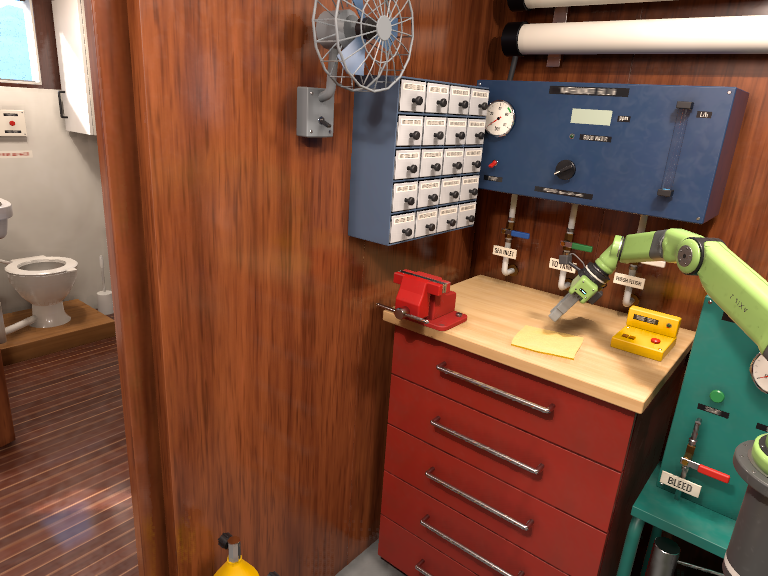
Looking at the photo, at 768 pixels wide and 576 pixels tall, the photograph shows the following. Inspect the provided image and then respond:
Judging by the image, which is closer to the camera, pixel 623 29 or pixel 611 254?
pixel 611 254

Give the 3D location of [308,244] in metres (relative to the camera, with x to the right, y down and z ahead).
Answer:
(-0.176, -0.101, 1.285)

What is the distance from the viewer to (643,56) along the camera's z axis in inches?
57.23

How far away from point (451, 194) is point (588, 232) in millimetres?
479

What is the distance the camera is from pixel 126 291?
3.347ft

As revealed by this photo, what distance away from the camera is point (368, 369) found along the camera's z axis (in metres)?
1.599

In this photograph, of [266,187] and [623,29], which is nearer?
[266,187]

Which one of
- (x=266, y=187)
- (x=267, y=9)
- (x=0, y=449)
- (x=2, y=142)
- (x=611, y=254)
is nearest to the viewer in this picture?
(x=267, y=9)

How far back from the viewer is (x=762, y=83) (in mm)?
1307

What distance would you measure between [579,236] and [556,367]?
57.6 cm

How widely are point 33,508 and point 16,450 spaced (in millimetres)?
409

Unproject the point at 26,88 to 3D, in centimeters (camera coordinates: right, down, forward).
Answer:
(-199.6, -111.4, 307.5)

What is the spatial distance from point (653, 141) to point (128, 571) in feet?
6.295

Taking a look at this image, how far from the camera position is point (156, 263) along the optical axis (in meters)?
1.000

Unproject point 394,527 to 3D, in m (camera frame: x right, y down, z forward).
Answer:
(0.033, 0.743, 1.708)

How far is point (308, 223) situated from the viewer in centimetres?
126.8

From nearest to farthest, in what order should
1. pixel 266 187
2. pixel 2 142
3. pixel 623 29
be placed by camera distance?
pixel 266 187 < pixel 623 29 < pixel 2 142

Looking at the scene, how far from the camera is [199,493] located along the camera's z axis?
121.4 cm

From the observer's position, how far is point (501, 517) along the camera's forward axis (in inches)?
54.71

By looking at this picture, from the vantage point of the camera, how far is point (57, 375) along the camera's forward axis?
2814mm

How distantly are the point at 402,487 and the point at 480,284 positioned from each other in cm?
67.7

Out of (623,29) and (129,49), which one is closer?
(129,49)

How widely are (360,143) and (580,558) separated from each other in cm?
111.5
